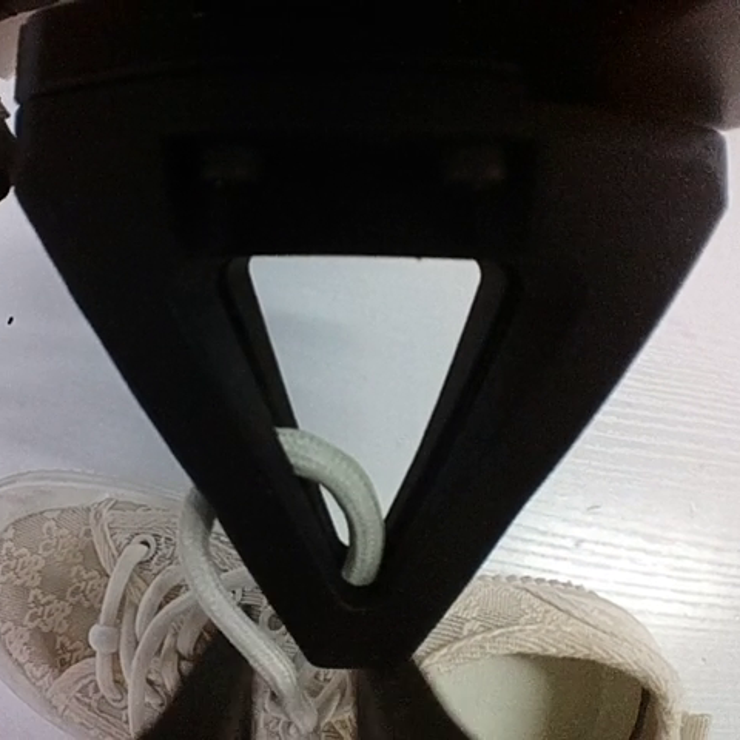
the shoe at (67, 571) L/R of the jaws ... left
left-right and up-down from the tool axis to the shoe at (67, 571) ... left by 8 centimetres, down by 4 centimetres
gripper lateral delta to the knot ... left by 6 centimetres
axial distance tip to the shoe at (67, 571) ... 4 centimetres
